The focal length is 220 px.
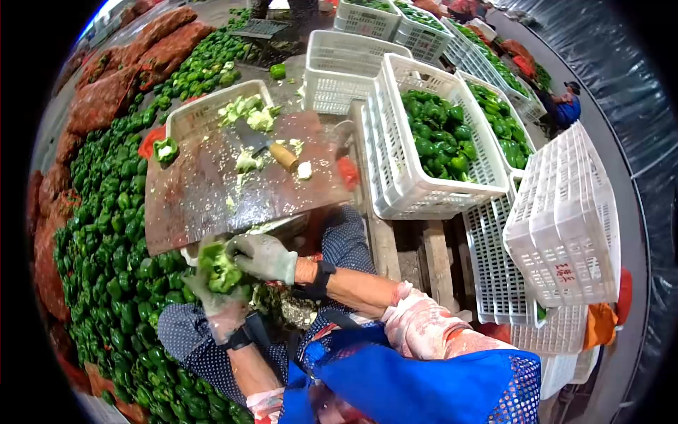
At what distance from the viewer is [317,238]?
0.716 metres

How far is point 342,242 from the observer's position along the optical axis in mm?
559

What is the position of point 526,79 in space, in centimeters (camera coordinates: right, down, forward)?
(253.0, -209.6, 199.0)

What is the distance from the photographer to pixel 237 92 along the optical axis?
545mm

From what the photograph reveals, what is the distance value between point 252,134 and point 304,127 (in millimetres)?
142

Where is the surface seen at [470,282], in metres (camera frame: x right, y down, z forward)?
(0.509, 0.289, 0.864)

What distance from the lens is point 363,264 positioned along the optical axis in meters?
0.541

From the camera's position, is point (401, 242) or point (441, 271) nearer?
point (441, 271)

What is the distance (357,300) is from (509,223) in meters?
0.451

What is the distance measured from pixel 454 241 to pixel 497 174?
1.431 ft

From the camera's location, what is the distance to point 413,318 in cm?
27.6

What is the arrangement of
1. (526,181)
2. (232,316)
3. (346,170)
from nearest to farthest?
(232,316) → (526,181) → (346,170)

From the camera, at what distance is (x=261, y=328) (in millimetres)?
323

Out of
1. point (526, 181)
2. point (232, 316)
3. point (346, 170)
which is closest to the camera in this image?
point (232, 316)

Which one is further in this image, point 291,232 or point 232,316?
point 291,232

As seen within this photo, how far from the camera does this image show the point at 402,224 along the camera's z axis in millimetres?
854

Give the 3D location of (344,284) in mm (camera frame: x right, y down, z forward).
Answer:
(-21, 102, 328)

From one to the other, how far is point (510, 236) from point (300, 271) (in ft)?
1.635

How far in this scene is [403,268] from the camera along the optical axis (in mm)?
861

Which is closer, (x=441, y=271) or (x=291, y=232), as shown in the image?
(x=291, y=232)

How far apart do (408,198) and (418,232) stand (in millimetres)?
338

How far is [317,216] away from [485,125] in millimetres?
654

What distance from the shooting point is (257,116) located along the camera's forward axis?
0.473 m
